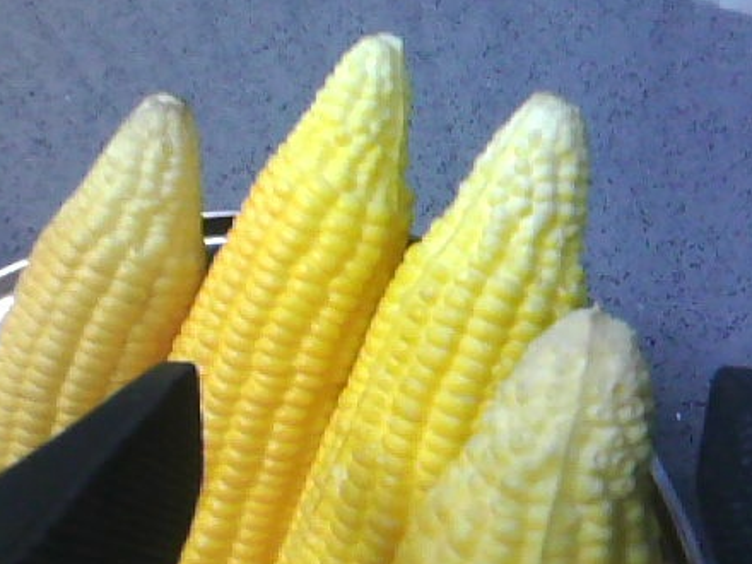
lateral offset of the corn located at <108, 284> from the gripper fingers?
A. 3.1 in left
B. 3.1 in right
=> A
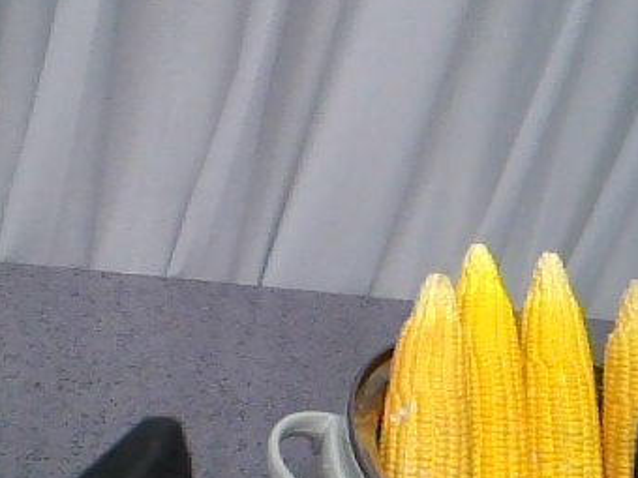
lateral offset of the corn located at <558, 366> from the gripper fingers?
A. 3.5 in right
B. 3.5 in left
=> A
